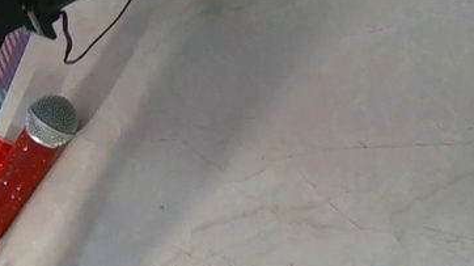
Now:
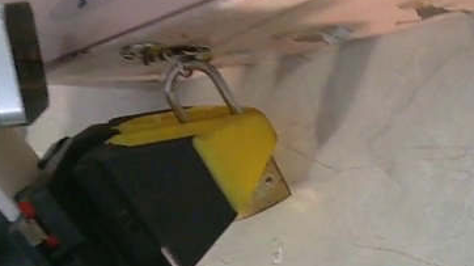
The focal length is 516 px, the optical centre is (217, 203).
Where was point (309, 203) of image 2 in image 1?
[329, 245]
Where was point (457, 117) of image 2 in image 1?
[458, 215]
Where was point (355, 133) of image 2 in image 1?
[382, 205]
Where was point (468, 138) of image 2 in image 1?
[461, 230]
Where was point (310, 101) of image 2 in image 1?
[356, 174]
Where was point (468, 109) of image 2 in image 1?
[467, 212]
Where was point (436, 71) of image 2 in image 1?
[453, 182]
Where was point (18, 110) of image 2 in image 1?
moved
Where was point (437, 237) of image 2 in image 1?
out of view
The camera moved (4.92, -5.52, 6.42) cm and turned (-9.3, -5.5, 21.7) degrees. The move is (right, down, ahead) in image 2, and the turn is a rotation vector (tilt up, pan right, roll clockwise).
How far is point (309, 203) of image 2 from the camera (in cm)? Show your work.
In image 1: (329, 245)
Lens distortion: small
With the camera's turn undone = (329, 245) rotated by (9.3, 5.5, -21.7) degrees = (374, 108)
Parallax in y = 108 - 203 = -95 px
Pixels from centre = 108 - 203 = -95 px
Depth = (focal length × move down - pixels from centre × move ahead) / parallax = (516 × (-5.52) - (-95) × 6.42) / (-95) = (-2848.32 - (-609.9)) / (-95) = -2238.42 / (-95) = 23.6 cm
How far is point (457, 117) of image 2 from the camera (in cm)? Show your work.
In image 1: (458, 215)
Lens distortion: small
With the camera's turn undone = (458, 215) rotated by (9.3, 5.5, -21.7) degrees = (497, 24)
Parallax in y = 24 - 117 = -93 px
Pixels from centre = 24 - 203 = -179 px
Depth = (focal length × move down - pixels from centre × move ahead) / parallax = (516 × (-5.52) - (-179) × 6.42) / (-93) = (-2848.32 - (-1149.18)) / (-93) = -1699.14 / (-93) = 18.3 cm
